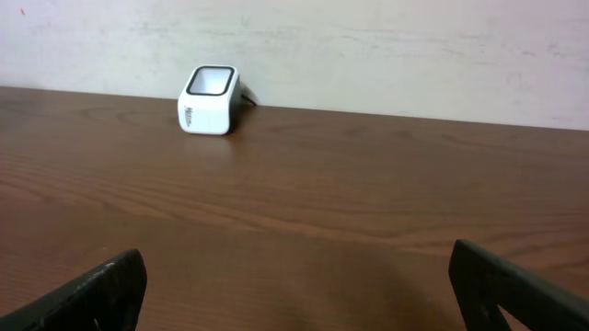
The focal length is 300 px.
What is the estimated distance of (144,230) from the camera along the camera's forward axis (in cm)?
32.2

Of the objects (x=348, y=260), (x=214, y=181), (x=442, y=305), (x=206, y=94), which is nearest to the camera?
(x=442, y=305)

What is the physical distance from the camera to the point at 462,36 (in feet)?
1.59

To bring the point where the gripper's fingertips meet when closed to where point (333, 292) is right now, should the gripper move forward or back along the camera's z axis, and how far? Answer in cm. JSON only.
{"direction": "forward", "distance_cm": 16.7}

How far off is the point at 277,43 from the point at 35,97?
55.3 cm

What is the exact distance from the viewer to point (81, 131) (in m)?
0.52

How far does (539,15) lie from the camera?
0.46m

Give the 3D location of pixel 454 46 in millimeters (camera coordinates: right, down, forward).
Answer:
(272, -198, 496)

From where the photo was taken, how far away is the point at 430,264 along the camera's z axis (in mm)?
287

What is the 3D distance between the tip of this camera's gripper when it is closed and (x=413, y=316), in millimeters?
201

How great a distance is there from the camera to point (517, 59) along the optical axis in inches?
19.32

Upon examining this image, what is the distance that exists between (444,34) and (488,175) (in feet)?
0.80

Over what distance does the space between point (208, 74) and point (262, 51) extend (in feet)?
0.36

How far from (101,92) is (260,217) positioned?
558 millimetres

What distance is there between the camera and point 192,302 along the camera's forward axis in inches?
9.94

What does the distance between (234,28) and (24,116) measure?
1.433ft

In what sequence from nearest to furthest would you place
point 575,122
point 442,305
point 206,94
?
point 442,305
point 206,94
point 575,122

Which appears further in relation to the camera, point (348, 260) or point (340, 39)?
point (340, 39)

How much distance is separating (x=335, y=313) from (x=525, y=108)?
1.729 feet

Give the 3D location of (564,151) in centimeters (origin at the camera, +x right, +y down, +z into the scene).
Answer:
(43.7, -2.1, 47.3)

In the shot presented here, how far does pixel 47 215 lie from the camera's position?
1.117 ft

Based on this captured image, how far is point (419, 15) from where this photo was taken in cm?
48.1

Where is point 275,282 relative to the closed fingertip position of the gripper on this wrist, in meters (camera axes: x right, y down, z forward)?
(-0.014, 0.072, 0.174)

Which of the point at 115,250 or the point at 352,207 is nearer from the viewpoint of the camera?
the point at 115,250

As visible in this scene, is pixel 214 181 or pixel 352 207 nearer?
pixel 352 207

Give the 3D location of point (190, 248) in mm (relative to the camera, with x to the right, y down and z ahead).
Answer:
(-103, 86, 302)

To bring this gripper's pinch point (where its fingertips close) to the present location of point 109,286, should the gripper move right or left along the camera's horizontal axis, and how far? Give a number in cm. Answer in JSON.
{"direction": "left", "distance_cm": 4.7}
